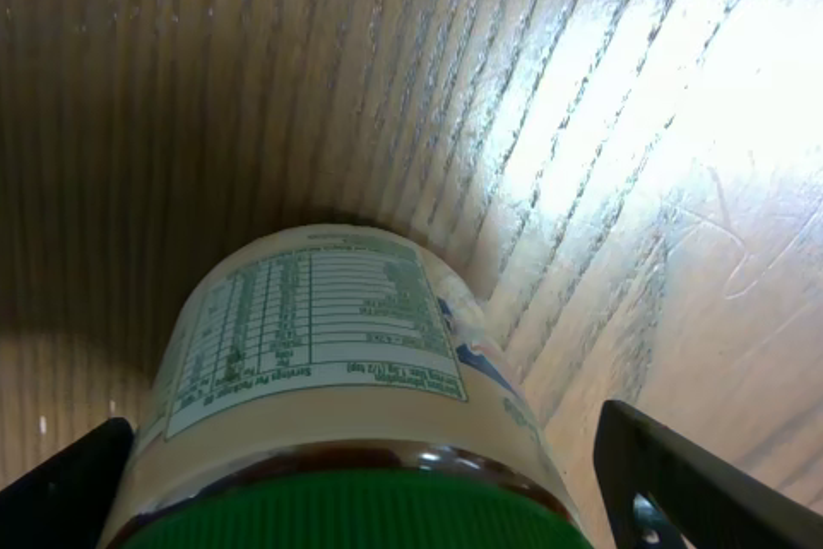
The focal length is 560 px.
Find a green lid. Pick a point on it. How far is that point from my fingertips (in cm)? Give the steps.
Where the fingertips would meet: at (354, 459), depth ≈ 9.5 cm
Green lid: at (363, 515), depth ≈ 5.4 cm
Ahead = object depth − fingertip depth = 5.4 − 9.5 = -4.1 cm
Right of the fingertips ≈ 0.1 cm
Down from the fingertips ≈ -0.9 cm
Total distance = √(ahead² + right² + down²) = √((-4.1)² + 0.1² + (-0.9)²) = 4.2 cm
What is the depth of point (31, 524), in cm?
6.7
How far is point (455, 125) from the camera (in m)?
0.106
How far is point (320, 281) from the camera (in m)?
0.090
